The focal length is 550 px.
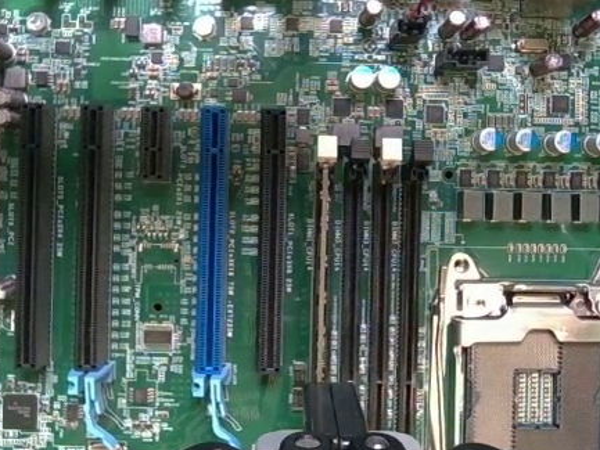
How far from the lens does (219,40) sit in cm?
19.3

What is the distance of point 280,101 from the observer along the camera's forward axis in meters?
0.20

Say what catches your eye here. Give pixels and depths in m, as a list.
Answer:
- silver processor socket (539, 377): 0.201 m
- thin pale strip (323, 273): 0.194 m

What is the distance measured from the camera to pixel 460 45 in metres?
0.20

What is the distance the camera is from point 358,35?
0.640 feet

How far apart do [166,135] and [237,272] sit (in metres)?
0.06

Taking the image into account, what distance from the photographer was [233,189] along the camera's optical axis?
0.20m

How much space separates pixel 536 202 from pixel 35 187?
0.578ft

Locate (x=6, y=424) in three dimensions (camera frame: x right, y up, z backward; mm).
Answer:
(-104, -71, -194)

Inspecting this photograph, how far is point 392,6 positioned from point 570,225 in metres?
0.10

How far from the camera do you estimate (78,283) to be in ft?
0.60

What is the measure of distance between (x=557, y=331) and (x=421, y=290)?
5.1cm

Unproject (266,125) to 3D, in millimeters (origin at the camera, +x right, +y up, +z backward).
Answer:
(-11, 34, -186)

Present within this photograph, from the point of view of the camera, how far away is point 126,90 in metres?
0.19

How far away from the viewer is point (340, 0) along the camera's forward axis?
0.637 feet
